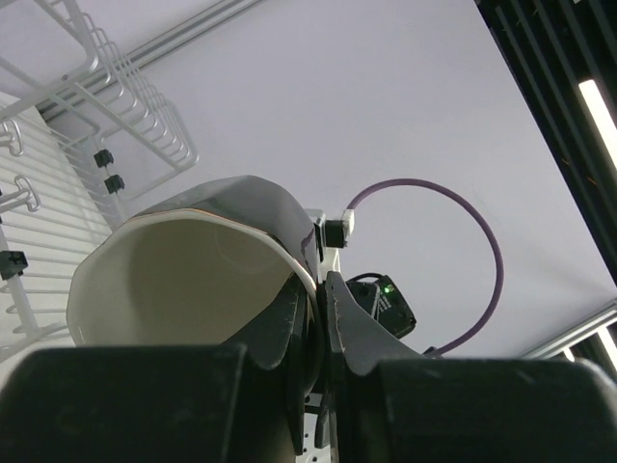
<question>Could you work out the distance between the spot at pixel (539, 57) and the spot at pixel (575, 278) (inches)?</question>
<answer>72.6 inches</answer>
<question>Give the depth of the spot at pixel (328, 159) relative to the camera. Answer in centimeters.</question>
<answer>81.3 centimeters</answer>
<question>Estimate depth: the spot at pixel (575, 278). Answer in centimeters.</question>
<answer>82.2 centimeters</answer>
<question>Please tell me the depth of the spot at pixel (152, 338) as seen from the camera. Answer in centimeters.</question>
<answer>15.6 centimeters</answer>
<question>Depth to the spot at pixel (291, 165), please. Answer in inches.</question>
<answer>32.1 inches</answer>
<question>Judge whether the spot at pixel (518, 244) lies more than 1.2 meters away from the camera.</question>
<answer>No</answer>
